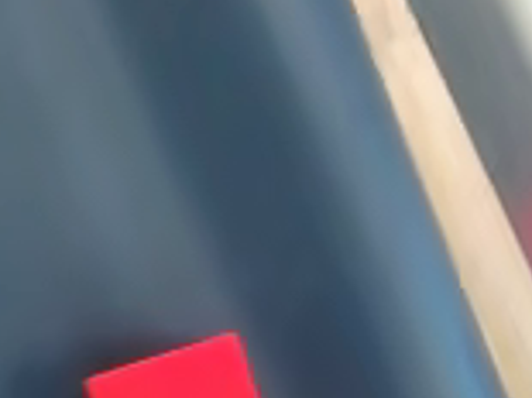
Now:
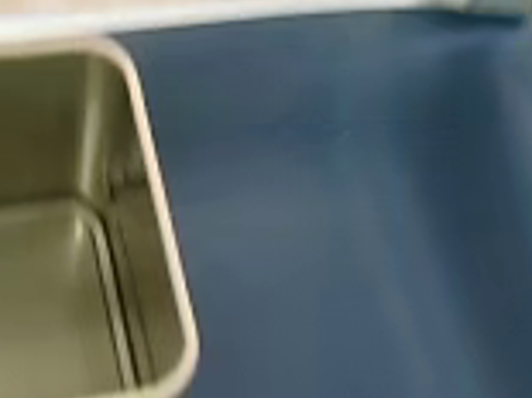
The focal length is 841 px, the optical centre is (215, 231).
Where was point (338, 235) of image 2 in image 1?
out of view
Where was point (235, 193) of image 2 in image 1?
out of view
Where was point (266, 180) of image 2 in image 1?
out of view
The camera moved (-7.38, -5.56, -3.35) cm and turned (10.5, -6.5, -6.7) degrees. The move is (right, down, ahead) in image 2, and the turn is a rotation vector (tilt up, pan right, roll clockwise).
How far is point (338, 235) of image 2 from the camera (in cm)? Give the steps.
Same point in image 1: out of view, so can't triangulate
Estimated depth: about 26.2 cm
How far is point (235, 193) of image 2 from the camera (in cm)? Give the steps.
Same point in image 1: out of view, so can't triangulate
Estimated depth: about 25.8 cm
